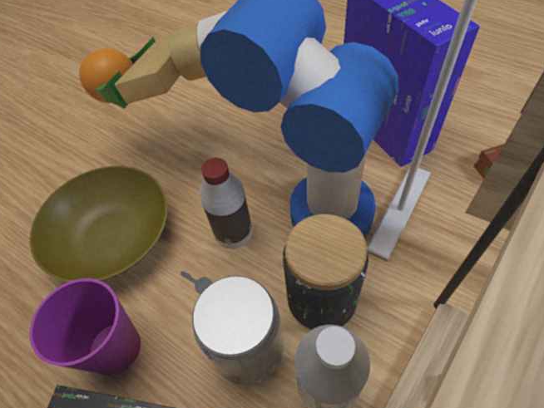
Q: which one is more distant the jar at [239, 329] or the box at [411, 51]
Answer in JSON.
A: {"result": "box"}
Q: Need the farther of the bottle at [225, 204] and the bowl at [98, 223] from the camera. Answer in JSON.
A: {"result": "bowl"}
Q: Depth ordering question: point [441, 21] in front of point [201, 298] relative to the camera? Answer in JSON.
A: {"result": false}
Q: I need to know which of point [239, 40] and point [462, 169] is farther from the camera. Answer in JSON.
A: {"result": "point [462, 169]"}
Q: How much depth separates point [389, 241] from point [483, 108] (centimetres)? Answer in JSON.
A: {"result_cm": 14.0}
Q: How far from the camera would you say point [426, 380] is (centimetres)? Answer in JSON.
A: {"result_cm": 43.5}
